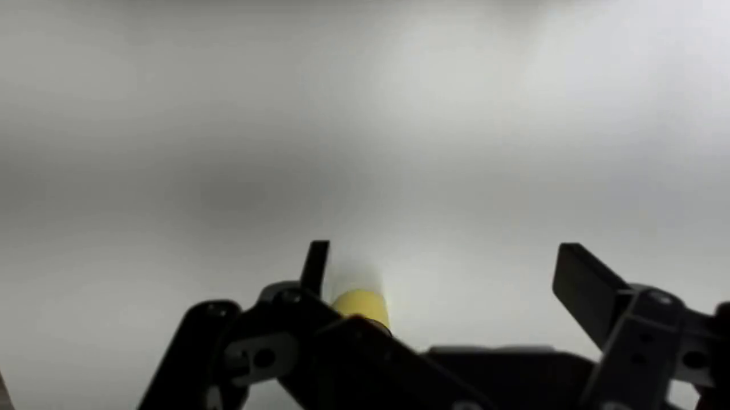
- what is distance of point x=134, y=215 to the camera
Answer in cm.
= 58.4
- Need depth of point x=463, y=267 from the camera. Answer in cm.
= 63.2
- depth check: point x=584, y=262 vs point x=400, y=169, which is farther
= point x=400, y=169
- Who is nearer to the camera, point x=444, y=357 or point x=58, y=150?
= point x=444, y=357
